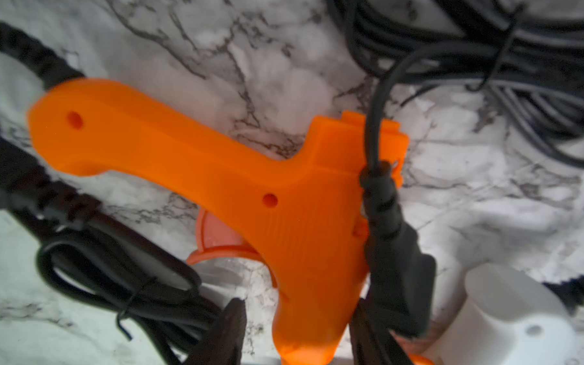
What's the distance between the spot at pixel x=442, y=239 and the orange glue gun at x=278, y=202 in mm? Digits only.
72
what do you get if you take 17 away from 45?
45 minus 17 is 28.
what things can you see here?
an orange gun-shaped tool, black cables, a white rounded object and dark gripper fingers
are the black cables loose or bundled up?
they're coiled up and bundled with ties.
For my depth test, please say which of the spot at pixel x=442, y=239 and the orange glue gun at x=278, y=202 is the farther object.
spot at pixel x=442, y=239
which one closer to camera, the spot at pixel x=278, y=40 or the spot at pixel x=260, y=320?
spot at pixel x=278, y=40
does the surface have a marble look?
yes, it does
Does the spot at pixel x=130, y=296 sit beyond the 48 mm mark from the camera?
yes
